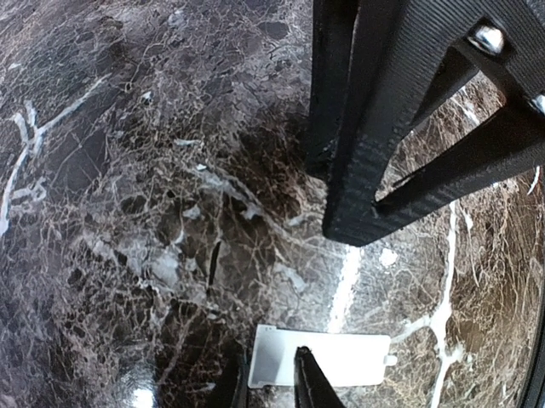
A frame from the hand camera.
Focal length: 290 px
* **the surface at (327, 76) depth from viewpoint:** 8 centimetres
* **the surface at (65, 137) observed depth:** 11 centimetres
* **3D dist the surface at (184, 33) to the surface at (313, 314):** 15 centimetres
